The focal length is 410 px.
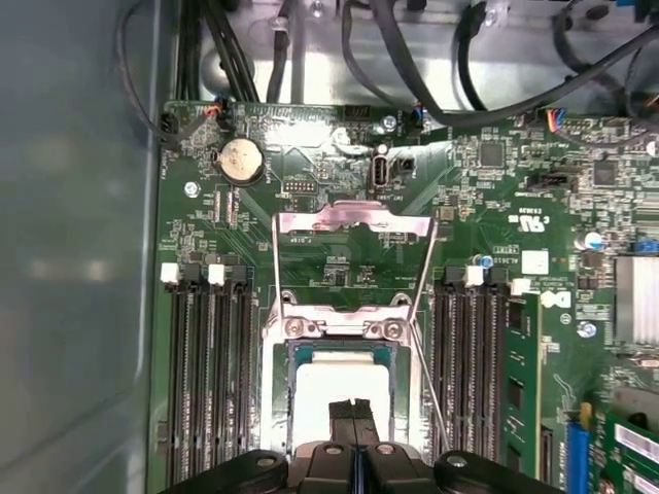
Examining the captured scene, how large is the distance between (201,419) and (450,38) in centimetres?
23.1

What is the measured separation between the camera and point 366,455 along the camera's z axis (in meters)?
0.109

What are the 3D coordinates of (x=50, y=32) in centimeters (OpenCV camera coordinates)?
(-8.2, -6.5, 12.0)

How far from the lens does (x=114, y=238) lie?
16.2 centimetres

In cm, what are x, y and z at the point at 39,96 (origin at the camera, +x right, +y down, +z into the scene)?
(-8.2, -4.4, 11.5)

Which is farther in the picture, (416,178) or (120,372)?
(416,178)

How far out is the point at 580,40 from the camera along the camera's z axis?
22.1 cm

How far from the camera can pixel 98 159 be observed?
0.148 m

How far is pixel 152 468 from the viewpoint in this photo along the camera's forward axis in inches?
7.46

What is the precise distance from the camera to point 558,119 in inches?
7.28

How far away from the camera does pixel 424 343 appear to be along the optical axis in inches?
7.70

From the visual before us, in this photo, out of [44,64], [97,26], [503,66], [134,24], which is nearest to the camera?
[44,64]

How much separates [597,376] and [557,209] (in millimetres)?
85

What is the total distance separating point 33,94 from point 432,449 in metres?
0.208

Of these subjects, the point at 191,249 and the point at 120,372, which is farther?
the point at 191,249

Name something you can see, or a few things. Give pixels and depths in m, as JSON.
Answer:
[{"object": "cpu", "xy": [327, 376], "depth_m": 0.187}]

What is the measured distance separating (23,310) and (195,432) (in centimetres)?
10.8

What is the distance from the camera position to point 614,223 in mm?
203
